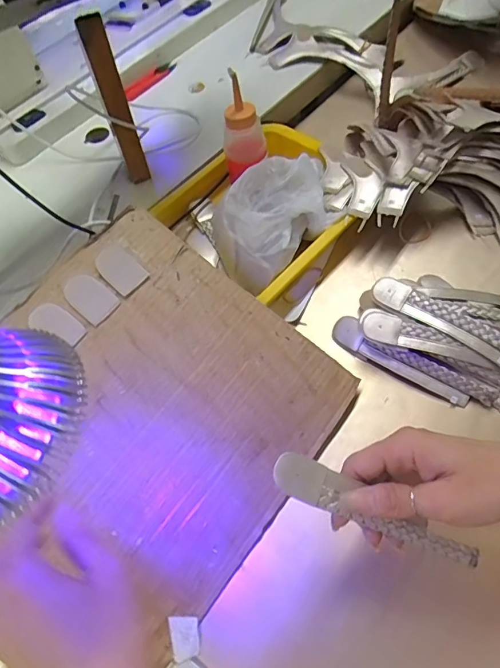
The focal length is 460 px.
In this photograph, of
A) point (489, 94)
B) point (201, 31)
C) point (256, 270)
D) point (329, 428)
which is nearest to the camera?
point (329, 428)

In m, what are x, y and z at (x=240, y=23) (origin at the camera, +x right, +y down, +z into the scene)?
(-0.014, -0.474, 0.706)

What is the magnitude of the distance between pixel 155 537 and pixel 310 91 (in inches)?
24.77

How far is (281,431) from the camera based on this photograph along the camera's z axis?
16.10 inches

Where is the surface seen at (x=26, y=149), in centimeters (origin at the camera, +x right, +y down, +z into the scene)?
(-29.4, -24.2, 60.6)

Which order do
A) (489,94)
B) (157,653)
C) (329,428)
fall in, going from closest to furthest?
(157,653) → (329,428) → (489,94)

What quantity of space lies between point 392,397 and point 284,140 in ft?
1.16

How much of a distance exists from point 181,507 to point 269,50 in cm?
65.4

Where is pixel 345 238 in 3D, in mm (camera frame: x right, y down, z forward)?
(104, -104, 504)

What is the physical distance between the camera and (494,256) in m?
0.50

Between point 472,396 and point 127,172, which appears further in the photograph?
point 127,172

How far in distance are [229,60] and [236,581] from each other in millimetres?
679

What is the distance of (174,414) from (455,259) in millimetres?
342

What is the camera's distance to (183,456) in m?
0.39

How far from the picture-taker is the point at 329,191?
513 millimetres

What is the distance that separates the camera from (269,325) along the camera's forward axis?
1.437 ft

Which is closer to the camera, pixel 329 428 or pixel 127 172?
pixel 329 428

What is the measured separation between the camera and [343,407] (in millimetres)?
423

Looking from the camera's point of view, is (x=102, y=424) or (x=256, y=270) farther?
(x=256, y=270)

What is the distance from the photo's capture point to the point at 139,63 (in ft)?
2.26

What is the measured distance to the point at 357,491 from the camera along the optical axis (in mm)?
295

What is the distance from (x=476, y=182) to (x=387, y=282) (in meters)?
0.17

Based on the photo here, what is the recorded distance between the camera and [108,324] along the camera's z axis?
1.365 ft
